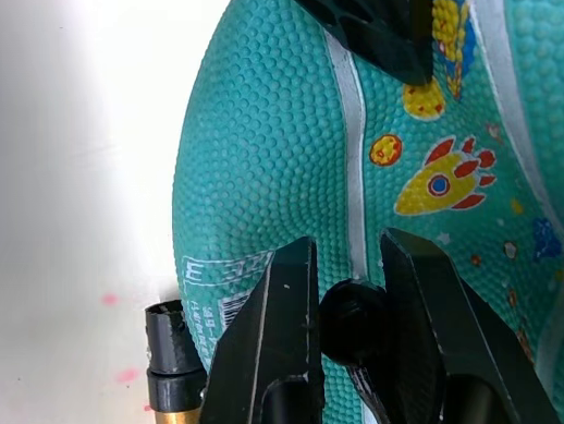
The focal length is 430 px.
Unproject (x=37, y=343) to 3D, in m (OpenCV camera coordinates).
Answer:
(-0.108, 0.058, 0.190)

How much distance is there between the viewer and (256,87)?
0.104 meters

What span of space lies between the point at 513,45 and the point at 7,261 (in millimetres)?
201

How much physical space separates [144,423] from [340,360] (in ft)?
0.517

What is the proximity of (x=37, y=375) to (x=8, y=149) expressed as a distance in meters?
0.099

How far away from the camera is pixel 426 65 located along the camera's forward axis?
0.295 feet

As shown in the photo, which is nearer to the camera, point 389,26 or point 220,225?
point 389,26

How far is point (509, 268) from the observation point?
0.322ft

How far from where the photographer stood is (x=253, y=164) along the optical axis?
0.108 m

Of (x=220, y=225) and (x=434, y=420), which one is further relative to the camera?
(x=220, y=225)

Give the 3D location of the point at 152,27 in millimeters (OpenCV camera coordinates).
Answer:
(-56, -81, 189)

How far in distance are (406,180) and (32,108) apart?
0.159 m

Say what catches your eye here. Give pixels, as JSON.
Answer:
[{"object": "needle", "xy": [354, 316]}]

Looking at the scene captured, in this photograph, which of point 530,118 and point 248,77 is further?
point 248,77

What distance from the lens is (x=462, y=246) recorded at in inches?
4.26

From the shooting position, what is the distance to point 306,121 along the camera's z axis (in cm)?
10.5

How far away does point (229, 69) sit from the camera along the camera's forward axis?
10.6 cm

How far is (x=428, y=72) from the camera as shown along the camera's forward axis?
92 mm
